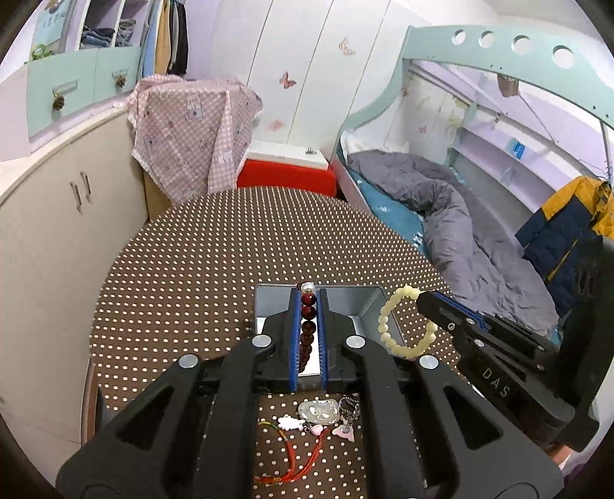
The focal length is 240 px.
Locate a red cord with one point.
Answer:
(292, 458)

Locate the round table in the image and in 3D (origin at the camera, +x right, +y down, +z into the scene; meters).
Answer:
(230, 246), at (-0.113, 0.012, 0.337)

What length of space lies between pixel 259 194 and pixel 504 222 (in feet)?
5.984

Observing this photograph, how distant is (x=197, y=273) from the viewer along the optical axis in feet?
0.932

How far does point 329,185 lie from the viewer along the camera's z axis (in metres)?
1.602

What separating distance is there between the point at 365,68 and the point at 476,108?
117.0cm

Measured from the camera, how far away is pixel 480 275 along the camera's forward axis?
0.807 meters

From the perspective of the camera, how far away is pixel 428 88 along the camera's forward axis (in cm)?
148.4

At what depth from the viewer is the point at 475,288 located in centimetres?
69.3

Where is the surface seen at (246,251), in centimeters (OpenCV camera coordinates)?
(-8.9, 1.9, 33.8)

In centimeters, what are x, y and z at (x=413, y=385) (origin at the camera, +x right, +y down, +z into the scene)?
(3.0, 4.3, 5.4)

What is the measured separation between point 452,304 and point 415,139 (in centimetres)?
204.6

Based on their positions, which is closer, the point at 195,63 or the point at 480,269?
the point at 480,269

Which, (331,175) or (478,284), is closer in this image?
(478,284)

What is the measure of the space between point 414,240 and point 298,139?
1.155m

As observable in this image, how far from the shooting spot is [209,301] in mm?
259

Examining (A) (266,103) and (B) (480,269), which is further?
(A) (266,103)

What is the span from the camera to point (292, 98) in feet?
4.847

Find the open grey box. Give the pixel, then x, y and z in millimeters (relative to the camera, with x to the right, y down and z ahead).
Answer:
(365, 311), at (71, 92, 281)

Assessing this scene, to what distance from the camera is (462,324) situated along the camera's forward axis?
0.122 m

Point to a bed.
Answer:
[461, 215]

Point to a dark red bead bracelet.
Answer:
(308, 326)
